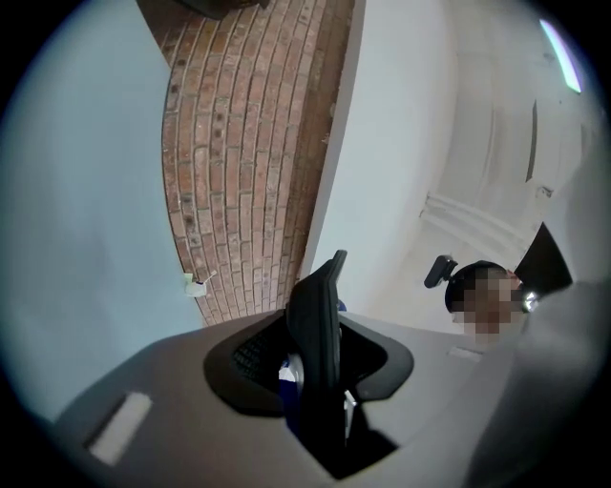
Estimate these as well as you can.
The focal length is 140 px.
The distance from the camera to pixel (x=217, y=154) is 44.4 cm.
Along the camera's viewing axis, pixel (x=275, y=114) is 46.2 cm out.
The z-distance from the camera to pixel (x=261, y=211) is 65.6 cm.
Pixel (x=364, y=261) sits 112.5 cm from the camera.
Pixel (x=280, y=221) has a depth from the camera of 73.6 cm.
Comparing pixel (x=247, y=251) with pixel (x=196, y=233), the object at greater depth is pixel (x=247, y=251).
